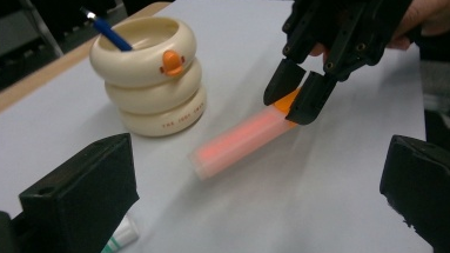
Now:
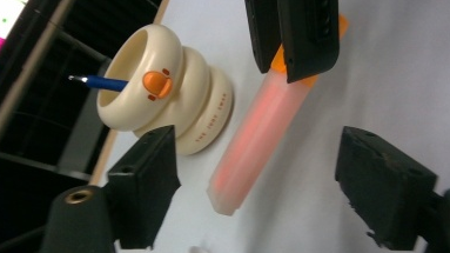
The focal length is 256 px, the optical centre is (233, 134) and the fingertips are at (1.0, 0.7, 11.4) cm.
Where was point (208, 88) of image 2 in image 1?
[194, 92]
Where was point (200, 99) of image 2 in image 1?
[187, 95]
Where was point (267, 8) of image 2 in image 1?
[294, 72]
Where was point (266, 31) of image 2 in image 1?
[284, 82]
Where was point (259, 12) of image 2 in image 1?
[287, 71]
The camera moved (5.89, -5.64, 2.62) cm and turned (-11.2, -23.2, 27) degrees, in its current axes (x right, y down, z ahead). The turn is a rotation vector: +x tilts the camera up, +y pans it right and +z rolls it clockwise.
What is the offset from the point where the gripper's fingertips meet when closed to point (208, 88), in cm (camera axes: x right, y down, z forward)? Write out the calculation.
Match in image 1: (194, 92)
Lens distortion: small
Without the rotation = (194, 92) rotated by (11.2, 23.2, -27) degrees = (268, 38)
Disparity in x = 268 − 208 = 60 px
Pixels from centre = 268 − 233 = 35 px
Depth = (focal length × move right − pixels from centre × move ahead) ÷ disparity = (256 × 5.89 − 35 × 2.62) ÷ 60 = (1507.84 − 91.7) ÷ 60 = 1416.14 ÷ 60 = 23.6 cm
Right of the camera = (x − centre x) × depth ÷ focal length = (208 − 233) × 23.6 ÷ 256 = -2.3 cm
Down from the camera = (y − centre y) × depth ÷ focal length = (88 − 134) × 23.6 ÷ 256 = -4.2 cm
From the fingertips = (right, down, depth) − fingertips = (-2.3, -4.2, 23.6) − (1.0, 0.7, 11.4) = (-3.3, -4.9, 12.2) cm
Between the fingers? no
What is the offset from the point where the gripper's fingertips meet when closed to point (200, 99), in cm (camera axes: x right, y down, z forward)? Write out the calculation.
Match in image 1: (187, 95)
Lens distortion: small
Without the rotation = (187, 95) rotated by (11.2, 23.2, -27) degrees = (263, 45)
Disparity in x = 263 − 200 = 63 px
Pixels from centre = 263 − 233 = 30 px
Depth = (focal length × move right − pixels from centre × move ahead) ÷ disparity = (256 × 5.89 − 30 × 2.62) ÷ 63 = (1507.84 − 78.6) ÷ 63 = 1429.24 ÷ 63 = 22.7 cm
Right of the camera = (x − centre x) × depth ÷ focal length = (200 − 233) × 22.7 ÷ 256 = -2.9 cm
Down from the camera = (y − centre y) × depth ÷ focal length = (99 − 134) × 22.7 ÷ 256 = -3.1 cm
From the fingertips = (right, down, depth) − fingertips = (-2.9, -3.1, 22.7) − (1.0, 0.7, 11.4) = (-3.9, -3.8, 11.3) cm
Between the fingers? no
